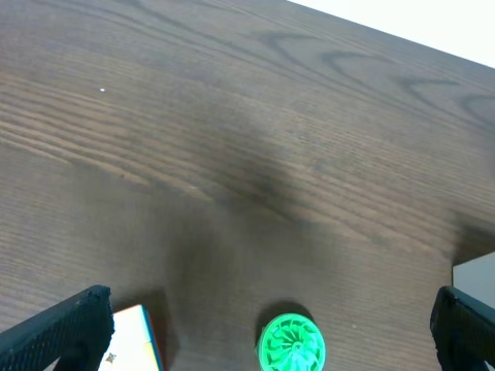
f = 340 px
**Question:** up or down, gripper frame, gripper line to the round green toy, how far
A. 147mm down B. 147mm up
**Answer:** A

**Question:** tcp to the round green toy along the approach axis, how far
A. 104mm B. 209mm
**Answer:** A

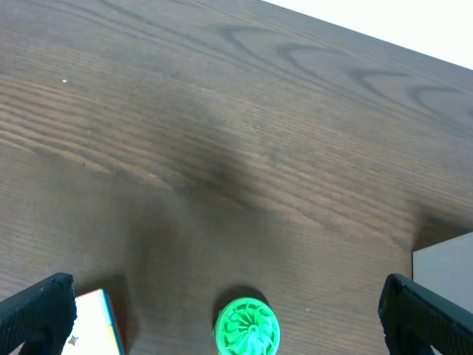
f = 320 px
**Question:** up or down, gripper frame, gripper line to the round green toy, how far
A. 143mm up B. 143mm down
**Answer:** B

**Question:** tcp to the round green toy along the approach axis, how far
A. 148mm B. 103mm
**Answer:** B

